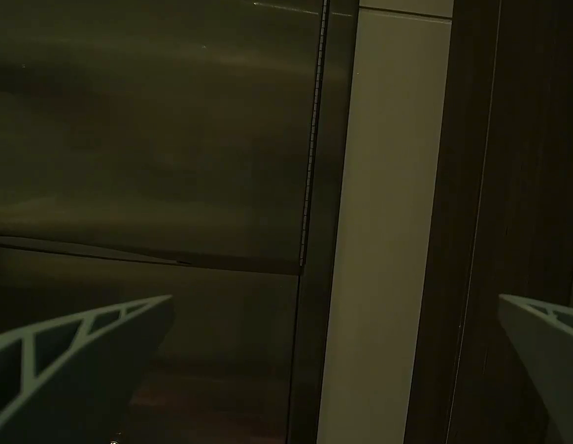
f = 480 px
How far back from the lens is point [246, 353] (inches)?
18 inches.

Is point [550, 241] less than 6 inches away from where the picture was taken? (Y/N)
N.

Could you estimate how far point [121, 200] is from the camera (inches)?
16 inches.

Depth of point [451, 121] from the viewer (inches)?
14 inches.

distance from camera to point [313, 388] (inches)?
17 inches.

